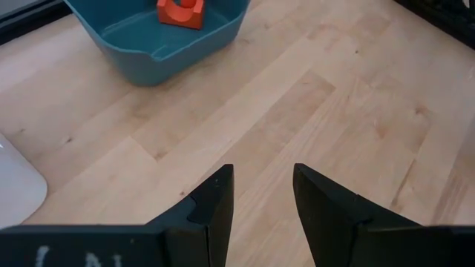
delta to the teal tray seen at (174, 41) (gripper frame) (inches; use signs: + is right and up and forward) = (-4.1, 2.6, 10.6)
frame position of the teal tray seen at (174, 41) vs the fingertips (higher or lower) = higher
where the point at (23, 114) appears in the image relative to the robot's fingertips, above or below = above
